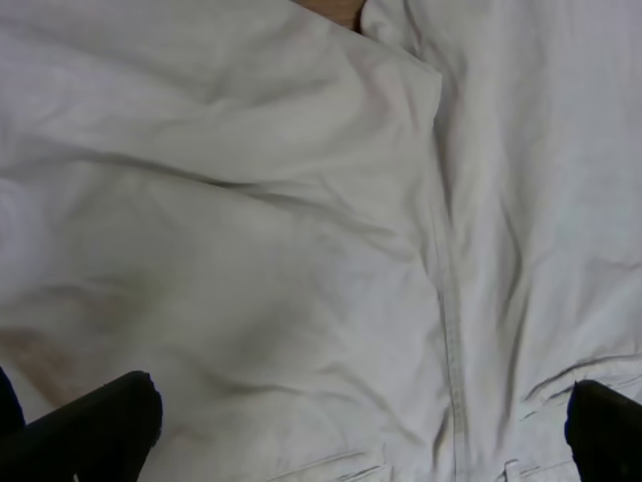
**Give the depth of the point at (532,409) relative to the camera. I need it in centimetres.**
34.6 centimetres

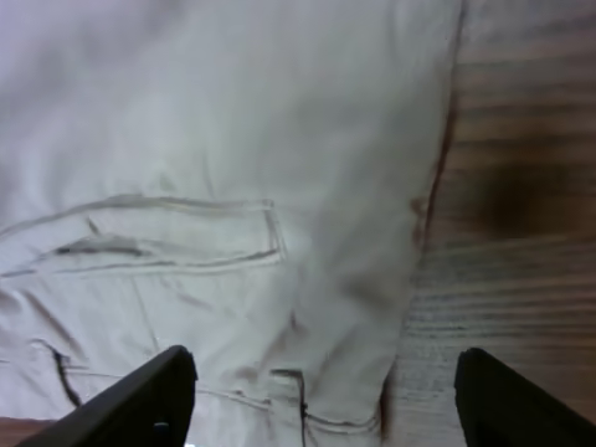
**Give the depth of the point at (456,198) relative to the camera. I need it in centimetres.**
12.3 centimetres

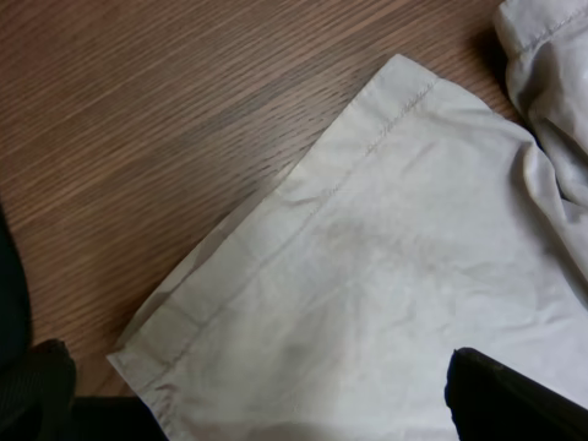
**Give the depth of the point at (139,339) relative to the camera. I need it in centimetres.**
23.4 centimetres

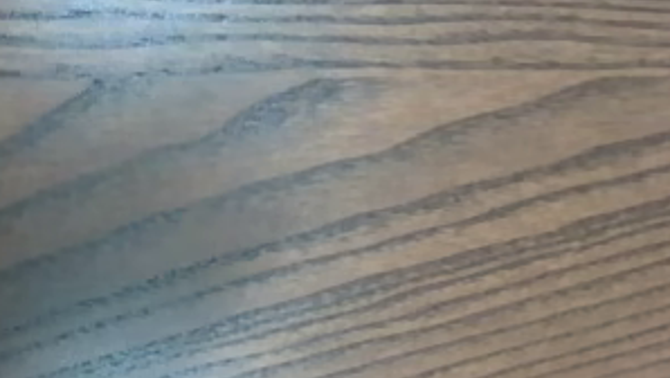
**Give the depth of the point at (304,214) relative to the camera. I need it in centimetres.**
17.9 centimetres

